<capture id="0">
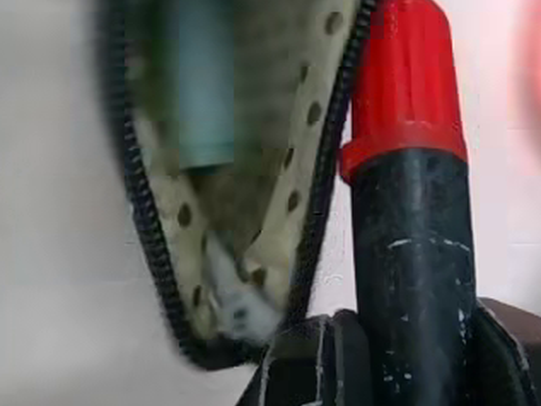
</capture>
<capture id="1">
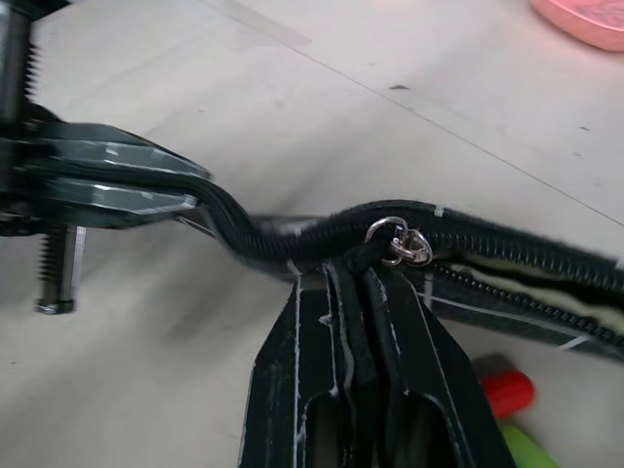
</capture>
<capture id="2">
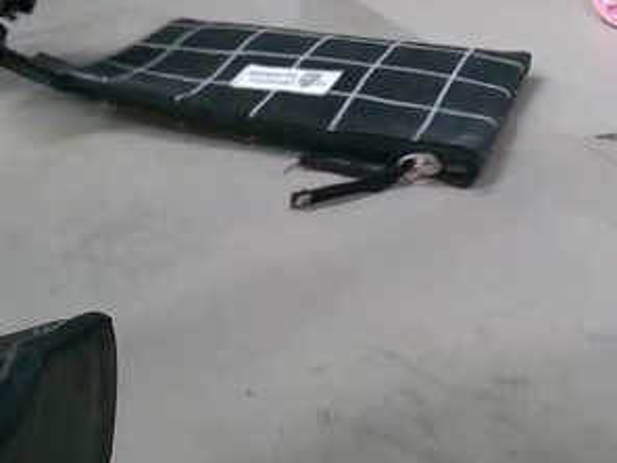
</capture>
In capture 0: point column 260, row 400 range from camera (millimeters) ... 73
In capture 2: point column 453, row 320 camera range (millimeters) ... 273
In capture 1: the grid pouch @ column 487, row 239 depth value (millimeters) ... 89
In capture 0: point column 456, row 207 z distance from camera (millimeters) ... 92
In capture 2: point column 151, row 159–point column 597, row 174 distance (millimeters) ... 199
